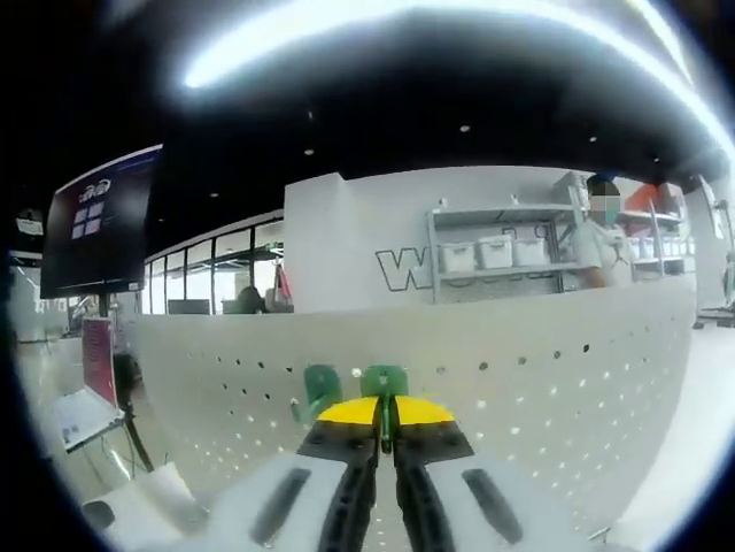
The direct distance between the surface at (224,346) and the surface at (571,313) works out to 26 centimeters.
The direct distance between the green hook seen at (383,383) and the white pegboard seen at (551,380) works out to 11 centimeters.
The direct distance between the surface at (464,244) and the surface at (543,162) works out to 187 centimeters.
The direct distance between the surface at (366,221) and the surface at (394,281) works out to 75 centimeters.
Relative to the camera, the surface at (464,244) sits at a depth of 195 centimeters.
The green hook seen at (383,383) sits 12 centimeters from the camera.
